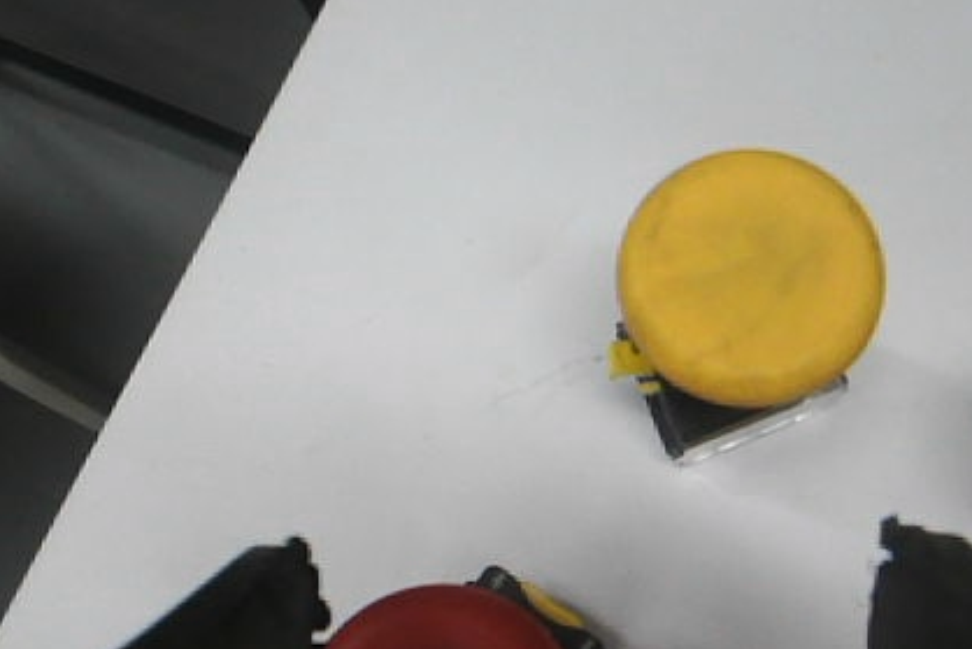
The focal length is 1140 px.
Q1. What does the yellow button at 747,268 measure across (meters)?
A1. The true width of the yellow button at 747,268 is 0.040 meters.

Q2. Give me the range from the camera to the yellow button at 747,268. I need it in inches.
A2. From where the picture was taken, the yellow button at 747,268 is about 6.7 inches away.

